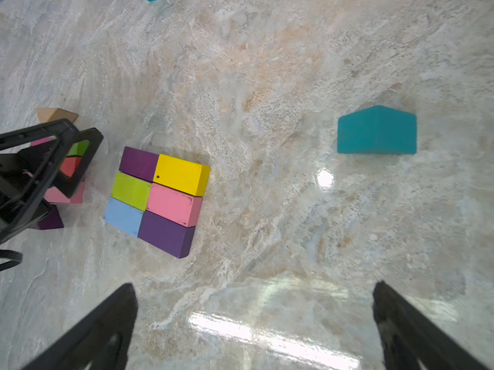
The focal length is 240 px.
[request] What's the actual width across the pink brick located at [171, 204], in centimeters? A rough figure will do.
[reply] approx. 3cm
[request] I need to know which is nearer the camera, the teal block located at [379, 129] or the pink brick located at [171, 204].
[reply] the teal block
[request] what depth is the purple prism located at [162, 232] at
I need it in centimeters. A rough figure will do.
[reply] approx. 25cm
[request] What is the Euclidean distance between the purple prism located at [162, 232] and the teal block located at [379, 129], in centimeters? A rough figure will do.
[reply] approx. 22cm
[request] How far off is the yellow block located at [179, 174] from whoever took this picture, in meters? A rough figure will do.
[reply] approx. 0.25m
